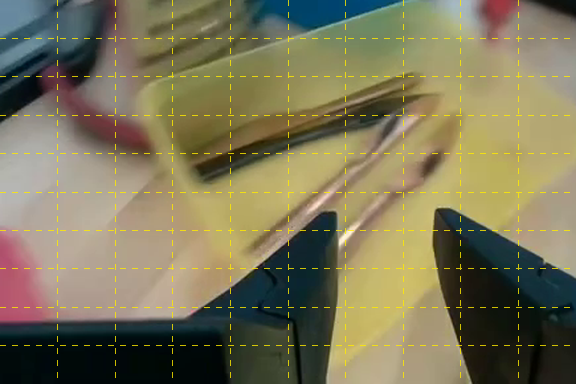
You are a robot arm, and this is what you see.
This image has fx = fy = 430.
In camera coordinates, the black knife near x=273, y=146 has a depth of 0.317 m.
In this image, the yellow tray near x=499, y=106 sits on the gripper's right.
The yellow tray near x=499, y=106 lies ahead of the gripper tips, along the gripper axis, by 0.246 m.
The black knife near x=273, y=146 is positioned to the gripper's left.
